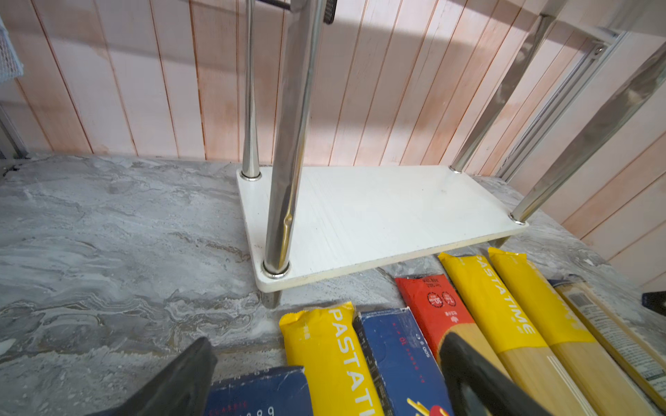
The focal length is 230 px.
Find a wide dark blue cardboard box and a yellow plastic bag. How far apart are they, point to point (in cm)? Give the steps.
Wide dark blue cardboard box: pixel (408, 377), depth: about 22.2 cm
Yellow plastic bag: pixel (322, 347), depth: about 23.2 cm
Difference across the image: about 8.4 cm
Depth difference = 23.2 - 22.2 = 1.0 cm
Total distance = sqrt(difference across the image^2 + depth difference^2) = sqrt(8.4^2 + 1.0^2) = 8.5 cm
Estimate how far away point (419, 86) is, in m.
0.534
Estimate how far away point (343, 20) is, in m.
0.417
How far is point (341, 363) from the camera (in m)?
0.223
